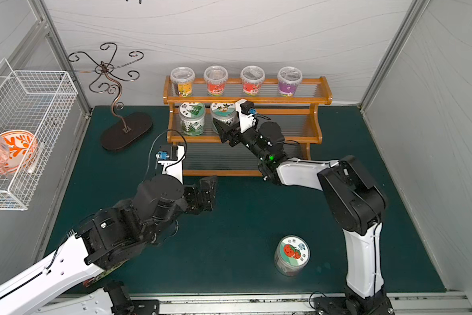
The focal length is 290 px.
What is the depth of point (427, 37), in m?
0.924
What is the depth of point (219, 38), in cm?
103.0
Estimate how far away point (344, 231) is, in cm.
57.9
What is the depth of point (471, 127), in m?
0.760
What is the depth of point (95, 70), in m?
0.906
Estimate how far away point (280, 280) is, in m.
0.827
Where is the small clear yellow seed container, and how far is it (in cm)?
(182, 77), 82.8 cm
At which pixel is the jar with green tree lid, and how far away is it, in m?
(192, 113), 0.895 m
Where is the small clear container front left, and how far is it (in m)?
(252, 77), 0.839 m
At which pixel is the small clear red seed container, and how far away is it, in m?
(216, 77), 0.837 m
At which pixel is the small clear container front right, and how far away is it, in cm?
(289, 77), 84.2 cm
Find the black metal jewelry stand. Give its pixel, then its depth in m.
(134, 125), 1.156 m
